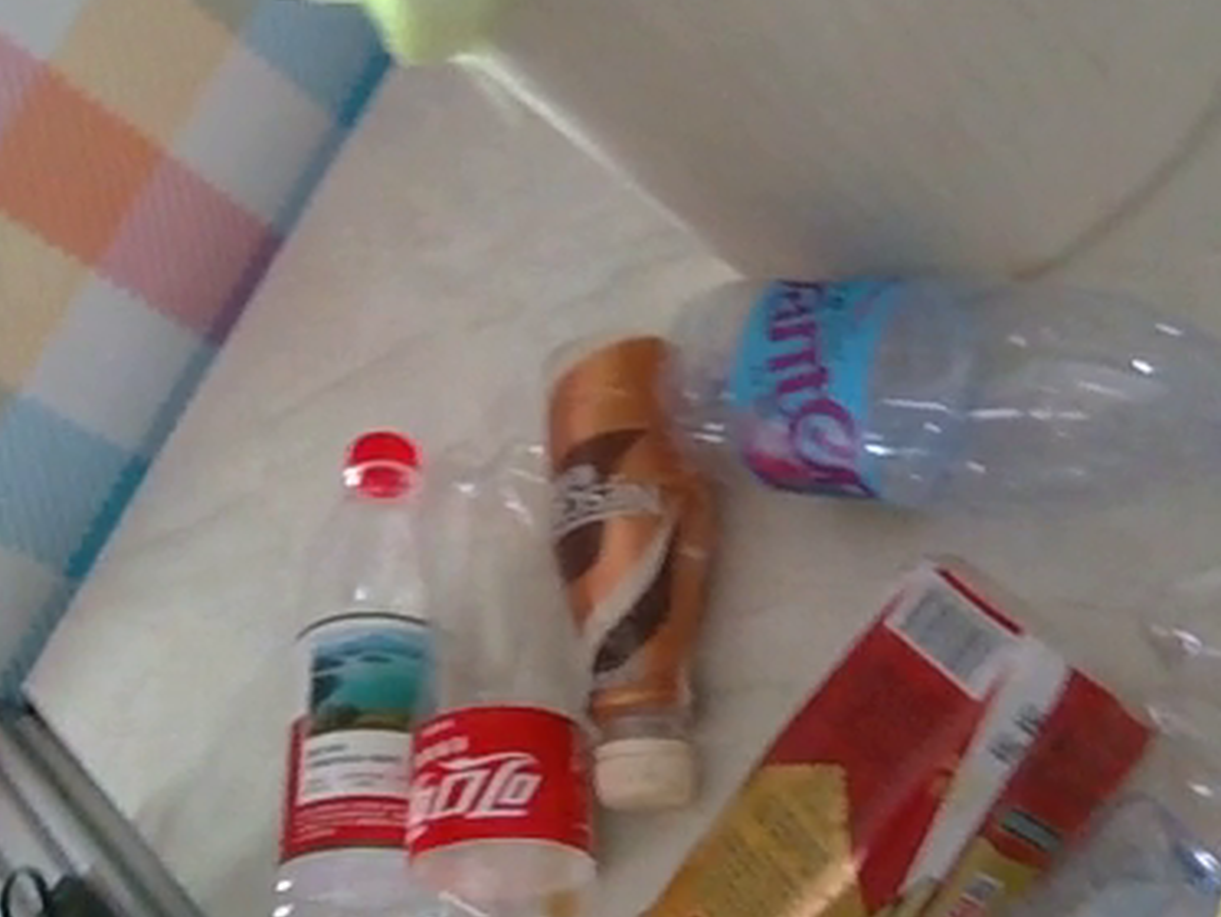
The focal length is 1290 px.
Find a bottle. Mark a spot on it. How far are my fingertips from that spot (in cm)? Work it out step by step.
Where the fingertips would meet: pixel (571, 909), depth ~ 9.3 cm
Bottle: pixel (875, 388), depth ~ 37.3 cm
Ahead = object depth - fingertip depth = 37.3 - 9.3 = 28.0 cm
Right of the fingertips ~ 9.2 cm
Down from the fingertips ~ -4.5 cm
Total distance = sqrt(ahead**2 + right**2 + down**2) = sqrt(28.0**2 + 9.2**2 + (-4.5)**2) = 29.8 cm
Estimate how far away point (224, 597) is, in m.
0.663
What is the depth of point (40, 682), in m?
0.747
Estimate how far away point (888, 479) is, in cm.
37.9
